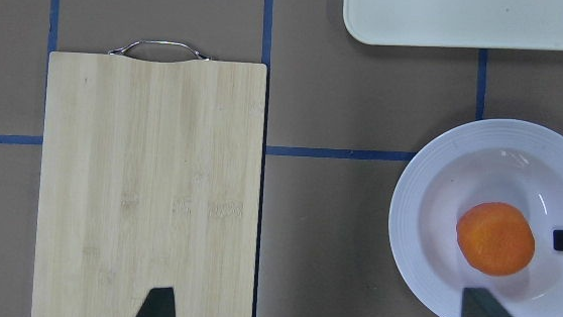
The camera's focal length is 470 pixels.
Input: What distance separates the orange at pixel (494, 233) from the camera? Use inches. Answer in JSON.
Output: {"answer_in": 17.9}
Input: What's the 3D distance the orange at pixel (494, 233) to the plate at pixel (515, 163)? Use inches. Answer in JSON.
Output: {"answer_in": 3.7}
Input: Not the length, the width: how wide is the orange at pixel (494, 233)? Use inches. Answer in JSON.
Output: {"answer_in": 2.7}
